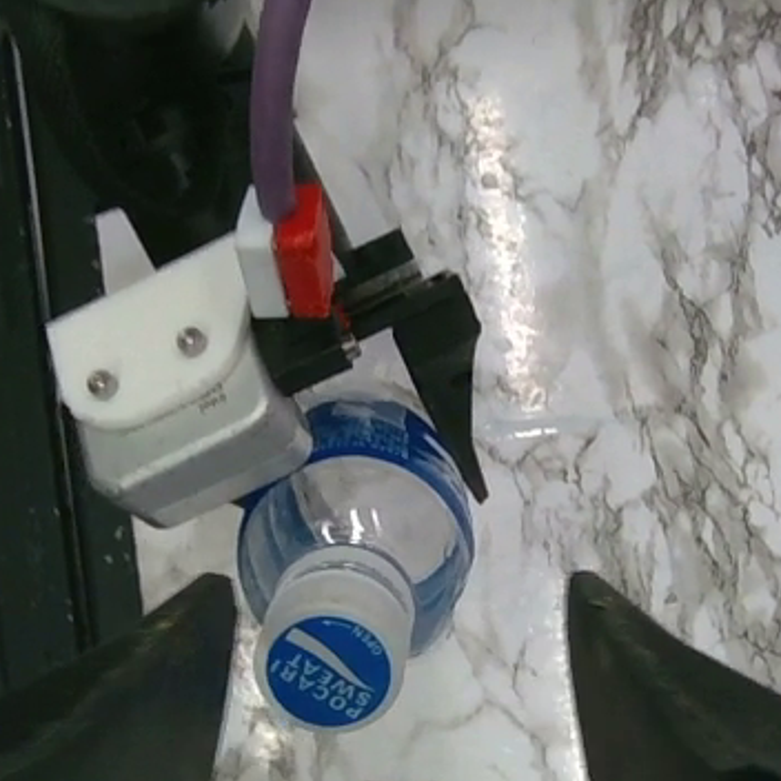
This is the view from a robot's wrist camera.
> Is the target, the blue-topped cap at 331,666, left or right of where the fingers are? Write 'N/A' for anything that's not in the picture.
left
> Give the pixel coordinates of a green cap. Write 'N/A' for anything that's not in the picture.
N/A
